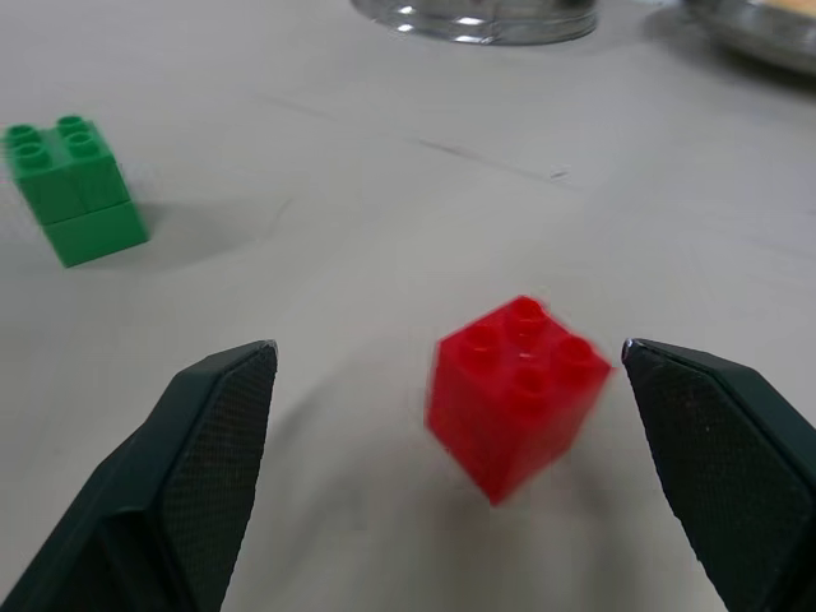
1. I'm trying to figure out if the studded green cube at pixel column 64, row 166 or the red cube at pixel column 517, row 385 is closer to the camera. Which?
The red cube.
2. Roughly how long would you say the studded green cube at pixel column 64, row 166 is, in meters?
0.044 meters.
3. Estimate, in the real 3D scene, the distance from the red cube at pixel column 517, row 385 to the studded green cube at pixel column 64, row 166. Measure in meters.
0.154 meters.
